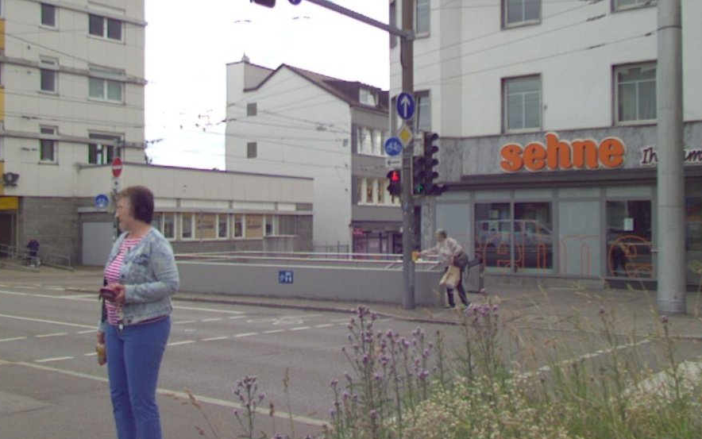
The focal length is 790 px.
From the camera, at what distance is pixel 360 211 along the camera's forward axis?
56.8m

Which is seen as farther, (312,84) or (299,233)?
(312,84)

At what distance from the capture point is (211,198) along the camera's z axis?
43655mm

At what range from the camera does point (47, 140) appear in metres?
39.1

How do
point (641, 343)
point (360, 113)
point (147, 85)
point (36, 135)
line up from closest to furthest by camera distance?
point (641, 343) < point (36, 135) < point (147, 85) < point (360, 113)

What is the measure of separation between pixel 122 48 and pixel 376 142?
72.8 feet

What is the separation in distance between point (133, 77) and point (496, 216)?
22.5 m

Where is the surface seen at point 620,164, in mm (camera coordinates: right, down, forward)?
(6916, -1377, 21143)

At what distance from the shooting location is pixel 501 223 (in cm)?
3210

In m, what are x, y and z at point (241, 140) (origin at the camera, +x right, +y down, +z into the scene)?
(-8.69, -6.00, 61.63)

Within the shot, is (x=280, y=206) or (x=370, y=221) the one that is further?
(x=370, y=221)

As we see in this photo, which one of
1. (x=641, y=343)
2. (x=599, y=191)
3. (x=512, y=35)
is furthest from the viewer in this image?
(x=512, y=35)

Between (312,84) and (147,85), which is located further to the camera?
(312,84)

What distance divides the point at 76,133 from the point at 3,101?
14.1ft

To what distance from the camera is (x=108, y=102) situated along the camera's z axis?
42258 millimetres

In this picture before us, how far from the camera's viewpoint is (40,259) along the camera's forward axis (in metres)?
37.0

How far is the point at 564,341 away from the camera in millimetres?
12170

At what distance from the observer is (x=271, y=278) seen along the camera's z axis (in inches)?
766

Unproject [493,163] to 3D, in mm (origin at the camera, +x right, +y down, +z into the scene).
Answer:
(4026, -1580, 23006)

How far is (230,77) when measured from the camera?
62.3 meters

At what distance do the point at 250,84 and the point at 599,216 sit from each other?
4461 cm

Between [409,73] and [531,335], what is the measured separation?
1252 cm

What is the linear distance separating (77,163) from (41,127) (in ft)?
8.68
